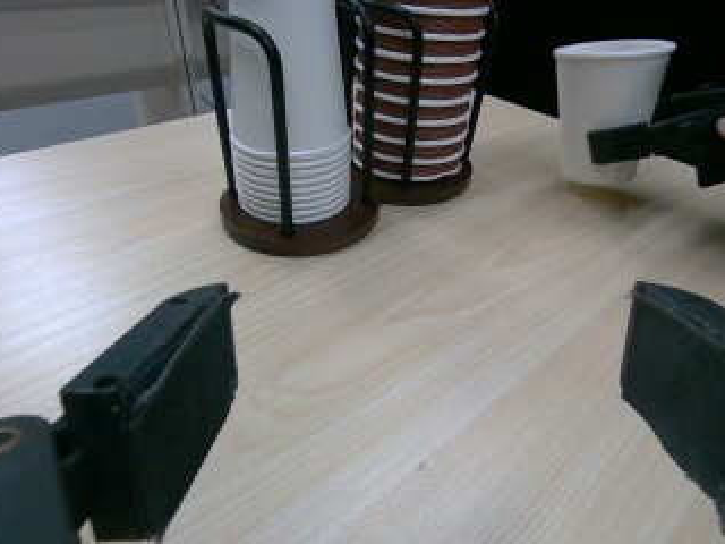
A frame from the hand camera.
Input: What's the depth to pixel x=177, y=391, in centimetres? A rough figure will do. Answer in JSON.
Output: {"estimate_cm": 8}
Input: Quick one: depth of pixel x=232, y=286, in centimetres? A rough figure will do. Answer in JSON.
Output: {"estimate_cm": 28}
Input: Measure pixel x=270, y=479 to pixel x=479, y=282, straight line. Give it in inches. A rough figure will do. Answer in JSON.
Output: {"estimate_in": 6}
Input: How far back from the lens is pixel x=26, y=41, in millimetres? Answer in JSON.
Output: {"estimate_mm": 1349}
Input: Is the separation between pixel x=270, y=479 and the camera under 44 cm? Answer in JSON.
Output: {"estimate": true}
